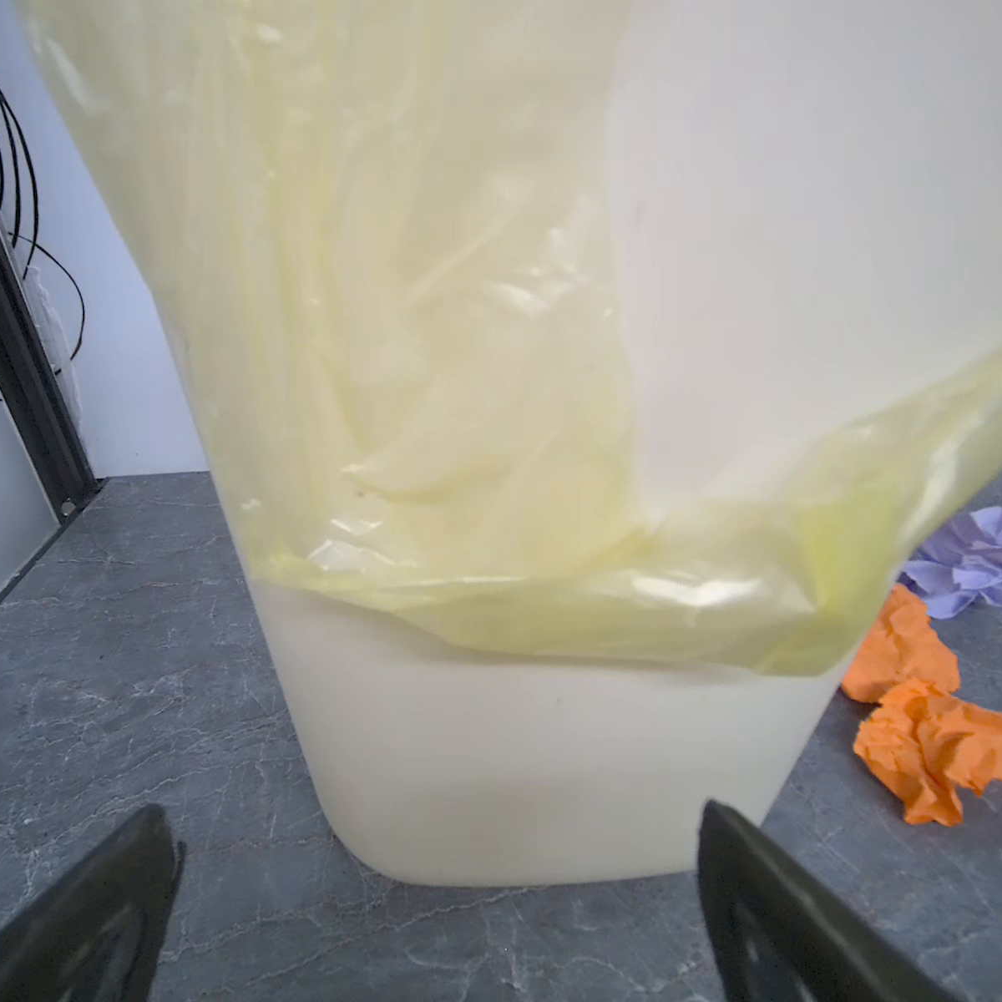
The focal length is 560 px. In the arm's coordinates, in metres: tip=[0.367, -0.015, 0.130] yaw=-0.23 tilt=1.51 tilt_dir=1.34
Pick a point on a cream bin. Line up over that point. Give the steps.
Cream bin: at (545, 780)
Where the gripper would land: below the image
Gap right in the image: about 0.031 m
Gap up in the image: about 0.045 m
Image right, in the arm's axes = (cos(yaw), sin(yaw)) = (cos(-0.23), sin(-0.23)) = (0.974, -0.228)
Image up, in the arm's axes = (-sin(yaw), cos(yaw)) = (0.228, 0.974)
Move = gap right * image right + gap up * image up = 0.031 * (0.974, -0.228) + 0.045 * (0.228, 0.974) = (0.040, 0.037) m
Goal = tip + move = (0.367, -0.015) + (0.040, 0.037) = (0.407, 0.022) m
Length of the move = sqrt(0.040^2 + 0.037^2) = 0.054 m
Lined up already (within 0.02 m)? 0.054 >= 0.02, so no
